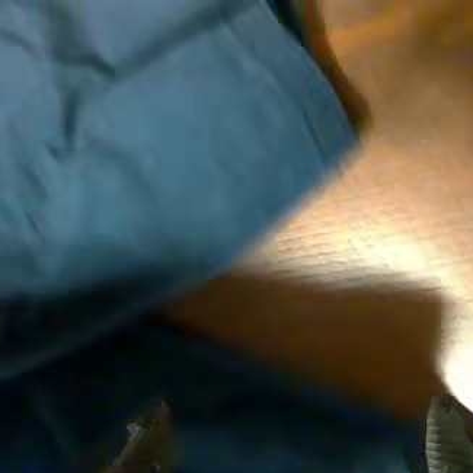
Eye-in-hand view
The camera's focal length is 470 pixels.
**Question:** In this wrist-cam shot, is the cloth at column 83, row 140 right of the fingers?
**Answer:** no

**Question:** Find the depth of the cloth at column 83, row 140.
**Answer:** 18.7 cm

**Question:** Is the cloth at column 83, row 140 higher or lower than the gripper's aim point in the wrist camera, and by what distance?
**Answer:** up by 3.7 cm

